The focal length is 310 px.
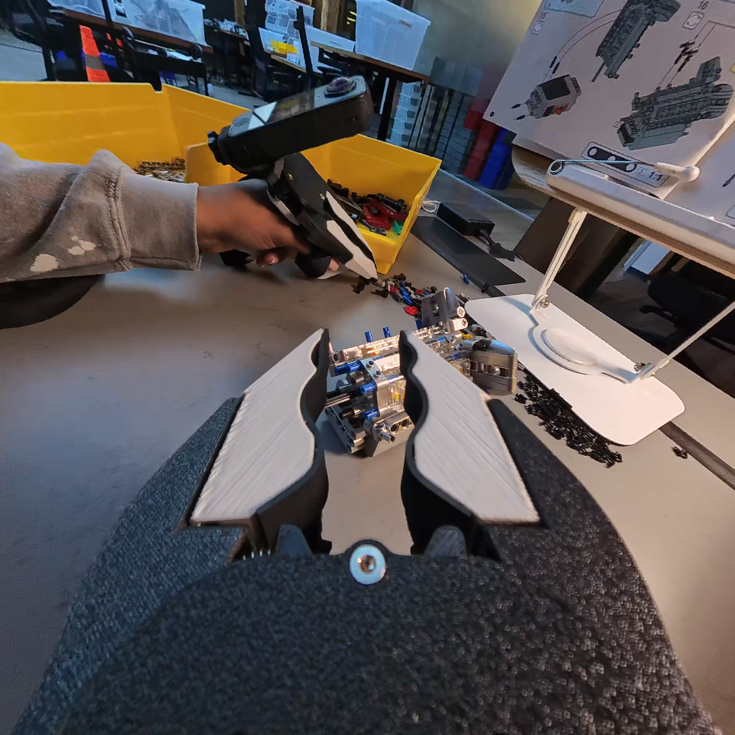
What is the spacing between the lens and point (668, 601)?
0.188 m

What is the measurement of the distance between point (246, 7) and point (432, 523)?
24.787ft

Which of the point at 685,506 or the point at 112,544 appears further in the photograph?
the point at 685,506

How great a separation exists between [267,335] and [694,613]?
352mm

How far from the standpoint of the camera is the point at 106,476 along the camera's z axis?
172mm

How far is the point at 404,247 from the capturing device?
0.494m

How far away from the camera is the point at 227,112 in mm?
493

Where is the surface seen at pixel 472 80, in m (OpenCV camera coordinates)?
(1.393, -3.813, 4.104)

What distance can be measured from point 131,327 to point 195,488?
0.249m

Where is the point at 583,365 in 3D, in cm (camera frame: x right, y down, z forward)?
(24.0, -0.2, 34.2)

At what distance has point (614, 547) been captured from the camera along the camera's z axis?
58mm

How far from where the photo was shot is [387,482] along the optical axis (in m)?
0.205

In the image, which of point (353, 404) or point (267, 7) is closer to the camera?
point (353, 404)

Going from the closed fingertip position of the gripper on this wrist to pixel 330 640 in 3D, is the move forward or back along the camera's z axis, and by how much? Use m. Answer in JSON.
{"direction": "back", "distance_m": 0.109}

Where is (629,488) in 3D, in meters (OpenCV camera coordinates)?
(0.207, 0.096, 0.244)

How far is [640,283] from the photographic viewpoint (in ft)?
9.694

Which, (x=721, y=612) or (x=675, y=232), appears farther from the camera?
(x=675, y=232)

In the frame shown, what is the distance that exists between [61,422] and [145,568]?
0.648 feet

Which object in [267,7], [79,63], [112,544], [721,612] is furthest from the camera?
[267,7]

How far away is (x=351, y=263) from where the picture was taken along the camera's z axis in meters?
0.324

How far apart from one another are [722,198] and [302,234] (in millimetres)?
318

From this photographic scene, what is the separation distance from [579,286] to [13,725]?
286.6cm

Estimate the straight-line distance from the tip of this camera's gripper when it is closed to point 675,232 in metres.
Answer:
0.252

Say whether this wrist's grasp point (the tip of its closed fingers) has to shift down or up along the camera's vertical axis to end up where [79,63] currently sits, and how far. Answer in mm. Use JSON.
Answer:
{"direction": "up", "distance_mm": 1935}

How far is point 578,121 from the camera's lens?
0.257 meters

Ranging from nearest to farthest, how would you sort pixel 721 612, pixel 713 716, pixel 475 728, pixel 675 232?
pixel 475 728 < pixel 713 716 < pixel 721 612 < pixel 675 232

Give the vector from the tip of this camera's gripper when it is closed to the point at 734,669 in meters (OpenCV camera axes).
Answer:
(0.201, 0.180, 0.017)
